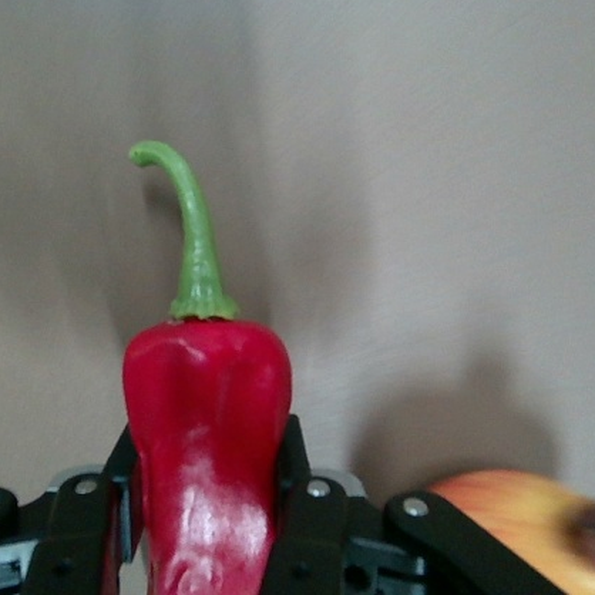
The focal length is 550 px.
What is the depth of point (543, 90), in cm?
16.0
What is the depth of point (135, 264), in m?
0.174
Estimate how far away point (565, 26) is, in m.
0.156
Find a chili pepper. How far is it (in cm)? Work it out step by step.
Position in the image: (208, 375)
Edges: (124, 367), (289, 367)
Size in the image = 289 - 124 = 165 px
True size: about 3.9 cm
Distance from the camera = focal length * true size / size in the image = 550 * 3.9 / 165 = 13.0 cm
